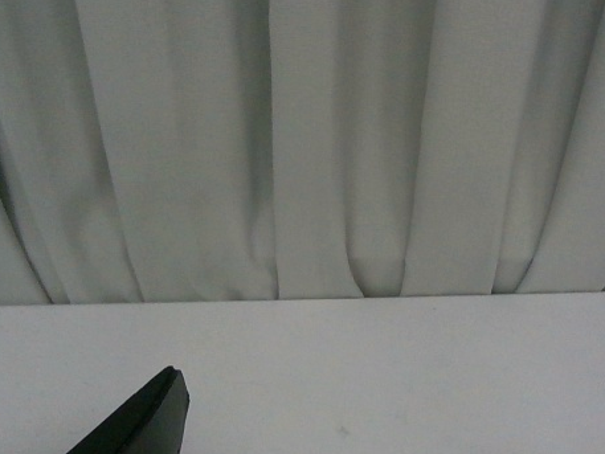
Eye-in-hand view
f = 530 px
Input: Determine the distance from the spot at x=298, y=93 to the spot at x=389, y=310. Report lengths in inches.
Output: roughly 9.9 inches
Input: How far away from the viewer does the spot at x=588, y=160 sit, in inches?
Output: About 17.4 inches.
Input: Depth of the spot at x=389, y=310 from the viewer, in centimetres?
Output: Approximately 54.5 centimetres.
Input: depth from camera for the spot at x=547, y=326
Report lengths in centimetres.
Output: Maybe 50.9 centimetres.
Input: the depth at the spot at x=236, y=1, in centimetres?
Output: 39.8 centimetres or so.
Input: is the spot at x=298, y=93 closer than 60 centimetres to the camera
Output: Yep.
